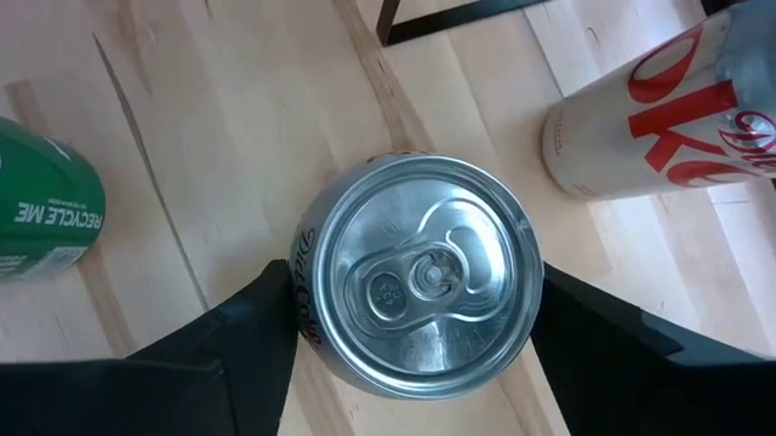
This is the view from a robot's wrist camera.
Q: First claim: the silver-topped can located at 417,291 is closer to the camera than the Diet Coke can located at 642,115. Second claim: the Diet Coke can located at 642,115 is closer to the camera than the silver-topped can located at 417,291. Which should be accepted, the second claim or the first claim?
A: the first claim
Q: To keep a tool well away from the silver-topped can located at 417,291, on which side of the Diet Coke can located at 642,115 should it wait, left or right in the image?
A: right
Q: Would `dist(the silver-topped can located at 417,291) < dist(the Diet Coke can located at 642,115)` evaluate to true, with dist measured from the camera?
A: yes
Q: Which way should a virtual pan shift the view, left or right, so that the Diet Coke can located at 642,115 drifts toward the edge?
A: left
